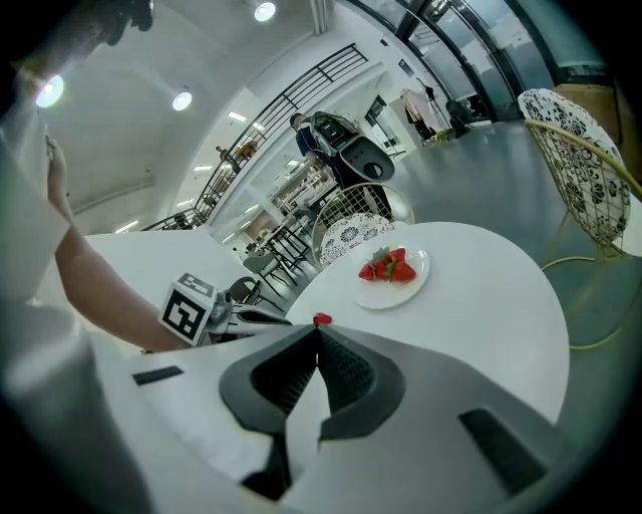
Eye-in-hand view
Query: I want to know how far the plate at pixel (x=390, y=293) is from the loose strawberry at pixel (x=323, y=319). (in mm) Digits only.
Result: 128
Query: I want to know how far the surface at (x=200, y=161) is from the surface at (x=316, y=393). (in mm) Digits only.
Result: 6475
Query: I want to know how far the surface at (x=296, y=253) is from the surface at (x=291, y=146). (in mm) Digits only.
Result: 3143
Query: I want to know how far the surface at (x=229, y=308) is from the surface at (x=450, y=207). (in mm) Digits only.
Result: 1951
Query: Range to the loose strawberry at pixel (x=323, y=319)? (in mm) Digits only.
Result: 266
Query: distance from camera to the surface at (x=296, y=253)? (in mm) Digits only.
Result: 3250
